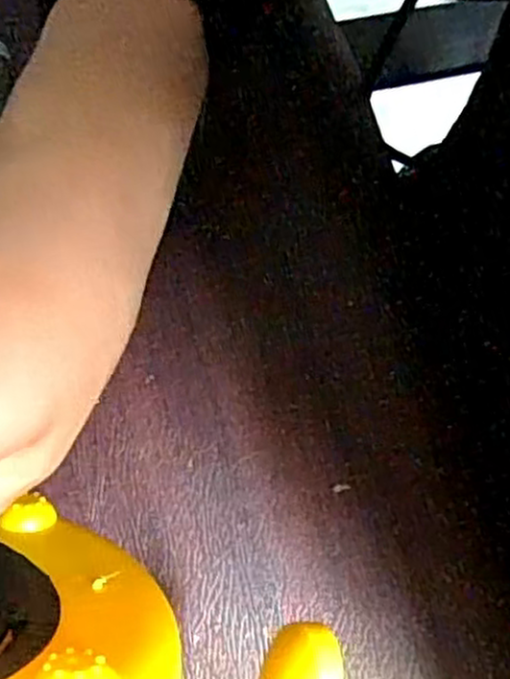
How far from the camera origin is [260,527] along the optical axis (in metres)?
0.31

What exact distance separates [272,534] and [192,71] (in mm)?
182

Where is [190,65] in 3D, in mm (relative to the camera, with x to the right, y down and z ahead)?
(-18, -77, 215)

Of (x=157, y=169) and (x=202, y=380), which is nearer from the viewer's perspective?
(x=157, y=169)

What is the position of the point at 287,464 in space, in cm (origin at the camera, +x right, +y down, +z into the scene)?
(1.2, 5.2, 32.0)

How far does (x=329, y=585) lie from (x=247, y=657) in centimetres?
4.2

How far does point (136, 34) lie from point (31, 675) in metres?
0.17

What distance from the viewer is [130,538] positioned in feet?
0.99

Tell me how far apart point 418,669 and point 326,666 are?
0.341ft

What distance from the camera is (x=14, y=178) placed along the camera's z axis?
0.19 metres

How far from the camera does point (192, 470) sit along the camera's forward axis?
313 mm

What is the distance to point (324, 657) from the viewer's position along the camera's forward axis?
21.5cm

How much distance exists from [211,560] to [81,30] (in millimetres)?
200

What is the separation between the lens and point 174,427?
0.32 m

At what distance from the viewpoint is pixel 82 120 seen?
198 mm

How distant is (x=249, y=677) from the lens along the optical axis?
0.29m

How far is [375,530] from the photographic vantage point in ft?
1.04

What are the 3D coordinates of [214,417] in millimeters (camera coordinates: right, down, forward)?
(-18, 33, 321)
